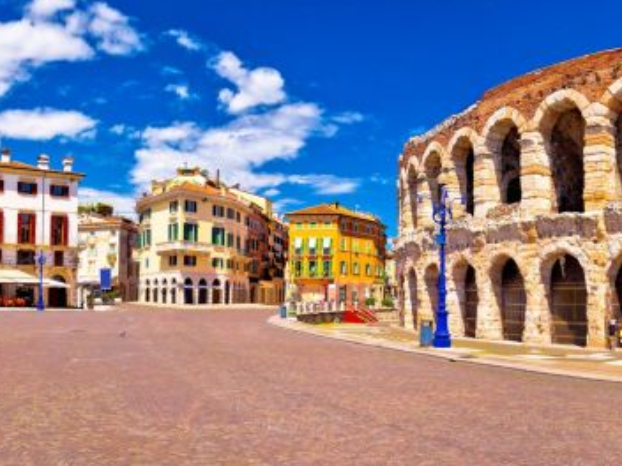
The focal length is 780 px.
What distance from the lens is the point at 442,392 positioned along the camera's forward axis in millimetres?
14754

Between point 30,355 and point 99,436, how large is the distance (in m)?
12.3

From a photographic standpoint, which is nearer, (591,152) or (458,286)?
(591,152)

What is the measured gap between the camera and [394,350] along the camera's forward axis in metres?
26.1

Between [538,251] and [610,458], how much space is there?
21847 millimetres

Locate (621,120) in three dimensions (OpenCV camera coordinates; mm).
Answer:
(12166, -4400, 30665)

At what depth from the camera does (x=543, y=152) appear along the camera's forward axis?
3104 centimetres

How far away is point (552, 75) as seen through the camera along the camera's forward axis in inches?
1220

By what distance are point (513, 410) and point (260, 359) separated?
994 centimetres

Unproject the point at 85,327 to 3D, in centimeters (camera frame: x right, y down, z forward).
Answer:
(-1077, 452, 3723)

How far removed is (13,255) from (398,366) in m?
54.2

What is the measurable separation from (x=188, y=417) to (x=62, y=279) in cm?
6103

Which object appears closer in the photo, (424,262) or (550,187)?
(550,187)

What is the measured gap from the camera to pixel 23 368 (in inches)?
699

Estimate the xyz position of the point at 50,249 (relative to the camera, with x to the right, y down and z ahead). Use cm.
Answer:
(-2282, 147, 6821)

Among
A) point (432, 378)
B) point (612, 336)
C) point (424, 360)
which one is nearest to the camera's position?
point (432, 378)

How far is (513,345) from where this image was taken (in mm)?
29144

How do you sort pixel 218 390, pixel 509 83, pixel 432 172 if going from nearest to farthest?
pixel 218 390
pixel 509 83
pixel 432 172

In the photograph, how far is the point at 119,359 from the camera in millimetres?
20664

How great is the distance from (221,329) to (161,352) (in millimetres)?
14402

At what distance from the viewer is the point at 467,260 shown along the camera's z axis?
34.1 metres

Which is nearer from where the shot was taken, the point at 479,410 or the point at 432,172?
the point at 479,410

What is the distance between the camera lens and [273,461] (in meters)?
8.58
